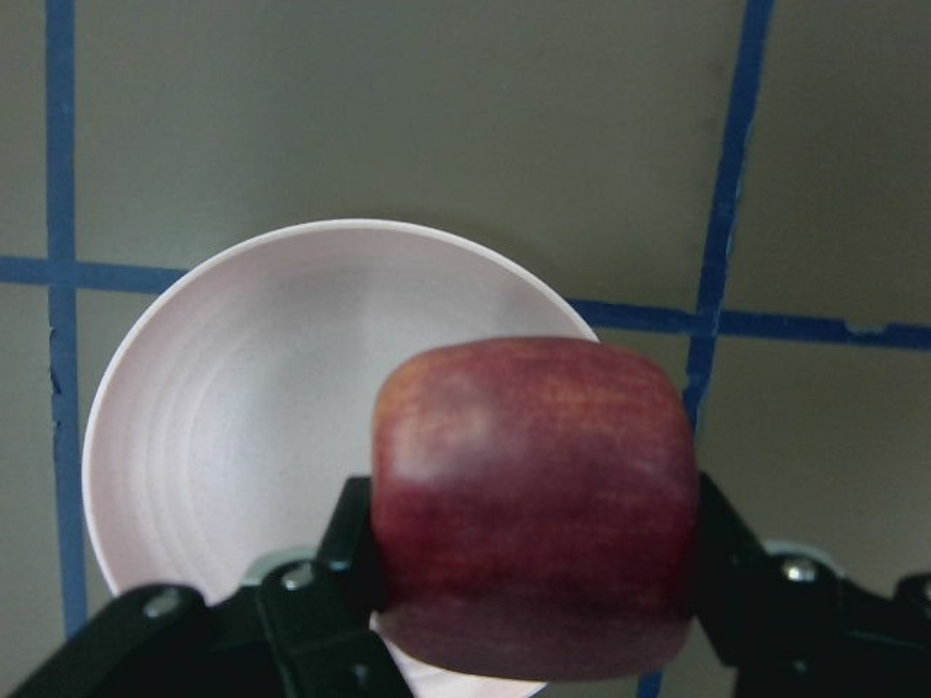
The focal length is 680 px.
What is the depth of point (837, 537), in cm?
27.6
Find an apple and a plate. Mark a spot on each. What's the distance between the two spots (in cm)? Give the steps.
Apple: at (534, 473), depth ≈ 13.5 cm
Plate: at (230, 420), depth ≈ 25.5 cm
Difference in the image plane ≈ 10.4 cm
Depth difference = 25.5 - 13.5 = 12.0 cm
Total distance = √(difference in the image plane² + depth difference²) = √(10.4² + 12.0²) = 15.9 cm
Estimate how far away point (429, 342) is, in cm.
25.1
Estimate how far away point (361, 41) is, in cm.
23.7
